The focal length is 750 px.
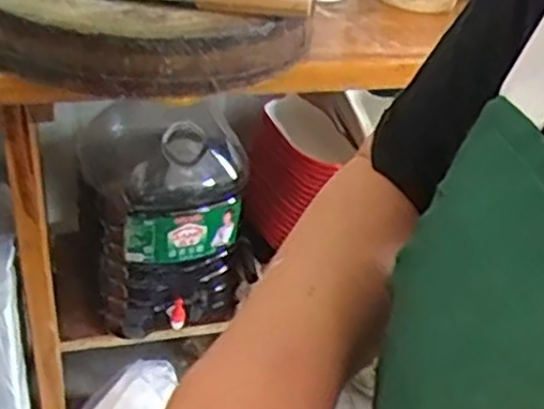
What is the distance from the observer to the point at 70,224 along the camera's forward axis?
1553 mm

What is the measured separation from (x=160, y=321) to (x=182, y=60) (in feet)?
1.99

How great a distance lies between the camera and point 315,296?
10.78 inches

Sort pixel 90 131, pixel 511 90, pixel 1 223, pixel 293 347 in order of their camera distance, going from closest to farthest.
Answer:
pixel 511 90 < pixel 293 347 < pixel 1 223 < pixel 90 131

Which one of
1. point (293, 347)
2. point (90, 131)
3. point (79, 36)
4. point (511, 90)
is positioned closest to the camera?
point (511, 90)

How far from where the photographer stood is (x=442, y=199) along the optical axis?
24.0 cm

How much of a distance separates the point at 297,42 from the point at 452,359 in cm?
70.7

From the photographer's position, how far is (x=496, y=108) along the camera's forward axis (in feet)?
0.74

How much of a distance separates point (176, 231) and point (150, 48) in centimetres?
43.2

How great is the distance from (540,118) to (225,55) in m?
0.62

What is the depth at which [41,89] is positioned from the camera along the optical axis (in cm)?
80.2

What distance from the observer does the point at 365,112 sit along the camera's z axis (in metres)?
1.36

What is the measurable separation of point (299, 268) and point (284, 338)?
51 millimetres

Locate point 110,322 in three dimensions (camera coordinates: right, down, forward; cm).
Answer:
(-26.6, 19.6, 125.3)

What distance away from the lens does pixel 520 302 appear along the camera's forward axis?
0.19 meters

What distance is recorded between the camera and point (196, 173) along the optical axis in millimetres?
1132

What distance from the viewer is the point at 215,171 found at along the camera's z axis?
115.4 centimetres

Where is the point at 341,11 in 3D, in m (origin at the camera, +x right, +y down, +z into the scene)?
(0.099, -0.278, 1.076)

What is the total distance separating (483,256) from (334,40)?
879 millimetres

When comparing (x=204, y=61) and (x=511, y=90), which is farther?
(x=204, y=61)

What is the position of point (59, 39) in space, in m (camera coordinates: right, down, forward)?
(-0.205, -0.159, 0.731)

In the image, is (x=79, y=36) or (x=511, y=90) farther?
(x=79, y=36)
